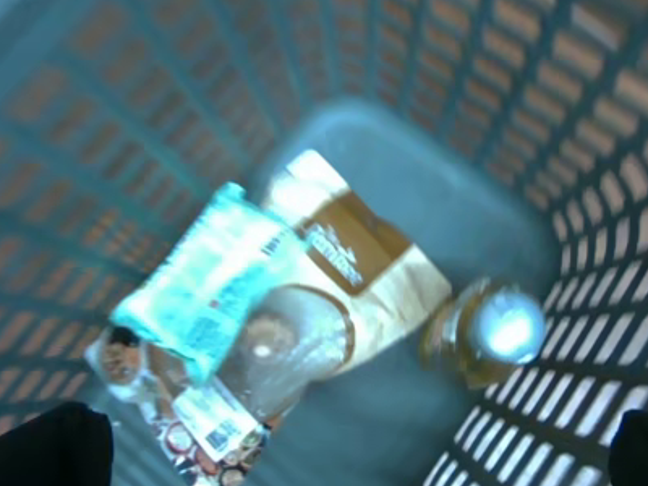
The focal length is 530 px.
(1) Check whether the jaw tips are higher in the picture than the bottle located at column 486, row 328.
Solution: no
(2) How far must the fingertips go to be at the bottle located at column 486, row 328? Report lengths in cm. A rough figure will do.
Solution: 15
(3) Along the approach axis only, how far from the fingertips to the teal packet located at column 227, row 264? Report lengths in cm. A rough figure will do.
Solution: 24
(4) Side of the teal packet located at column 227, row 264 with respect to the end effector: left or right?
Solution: left
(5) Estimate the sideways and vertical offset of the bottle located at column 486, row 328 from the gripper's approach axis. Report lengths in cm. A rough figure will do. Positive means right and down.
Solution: 6, 6
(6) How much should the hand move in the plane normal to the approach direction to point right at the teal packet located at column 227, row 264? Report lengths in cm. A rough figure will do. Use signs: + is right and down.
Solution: -8, 9
